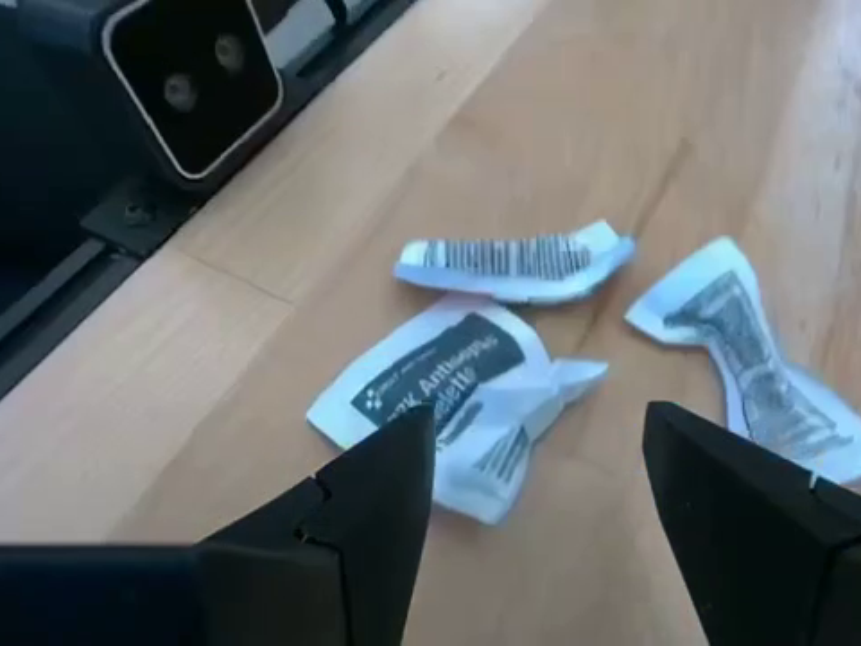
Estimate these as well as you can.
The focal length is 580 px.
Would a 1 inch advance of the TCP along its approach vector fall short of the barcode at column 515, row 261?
yes
